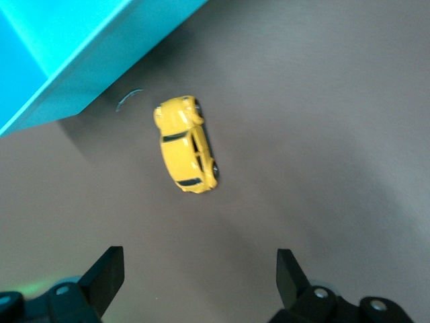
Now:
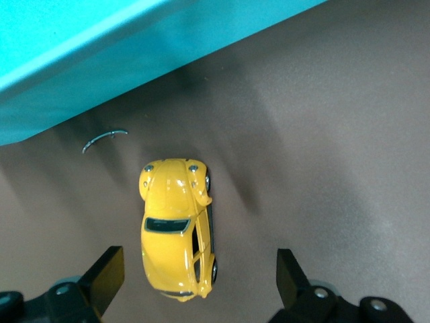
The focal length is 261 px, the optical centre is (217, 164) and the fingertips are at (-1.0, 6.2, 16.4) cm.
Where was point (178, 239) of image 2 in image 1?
[182, 142]
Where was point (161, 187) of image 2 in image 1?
[167, 115]
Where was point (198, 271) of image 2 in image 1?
[201, 164]
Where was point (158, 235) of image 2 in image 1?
[170, 142]
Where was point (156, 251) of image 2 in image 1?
[170, 152]
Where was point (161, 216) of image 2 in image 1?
[171, 133]
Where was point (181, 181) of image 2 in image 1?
[179, 109]
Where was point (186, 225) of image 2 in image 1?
[186, 133]
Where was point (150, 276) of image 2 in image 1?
[171, 170]
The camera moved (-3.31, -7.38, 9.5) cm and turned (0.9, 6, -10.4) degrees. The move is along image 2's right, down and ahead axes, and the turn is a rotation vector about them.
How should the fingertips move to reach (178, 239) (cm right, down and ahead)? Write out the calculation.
Match in image 1: (182, 142)
Lens distortion: small
With the camera's turn undone = (182, 142) rotated by (-0.9, -6, 10.4) degrees = (158, 137)
Shift in y = 137 - 239 = -102 px
Pixels from centre = 137 - 164 = -27 px
Depth = (focal length × move down - pixels from centre × move ahead) / shift = (261 × (-7.38) - (-27) × 9.5) / (-102) = (-1926.18 - (-256.5)) / (-102) = -1669.68 / (-102) = 16.4 cm
Right of the camera = (x - centre x) × depth / focal length = (178 - 217) × 16.4 / 261 = -2.5 cm
Down from the camera = (y - centre y) × depth / focal length = (239 - 164) × 16.4 / 261 = 4.7 cm
From the fingertips = (right, down, depth) - fingertips = (-2.5, 4.7, 16.4) - (-1.0, 6.2, 16.4) = (-1.5, -1.5, 0.0) cm
Would the fingertips close on that exact spot? maybe
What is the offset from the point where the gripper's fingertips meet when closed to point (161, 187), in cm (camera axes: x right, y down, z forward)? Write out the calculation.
Match in image 1: (167, 115)
Lens distortion: small
With the camera's turn undone = (167, 115) rotated by (-0.9, -6, 10.4) degrees = (148, 107)
Shift in y = 107 - 187 = -80 px
Pixels from centre = 107 - 164 = -57 px
Depth = (focal length × move down - pixels from centre × move ahead) / shift = (261 × (-7.38) - (-57) × 9.5) / (-80) = (-1926.18 - (-541.5)) / (-80) = -1384.68 / (-80) = 17.3 cm
Right of the camera = (x - centre x) × depth / focal length = (161 - 217) × 17.3 / 261 = -3.7 cm
Down from the camera = (y - centre y) × depth / focal length = (187 - 164) × 17.3 / 261 = 1.5 cm
From the fingertips = (right, down, depth) - fingertips = (-3.7, 1.5, 17.3) - (-1.0, 6.2, 16.4) = (-2.7, -4.7, 0.9) cm
Would the fingertips close on that exact spot? no
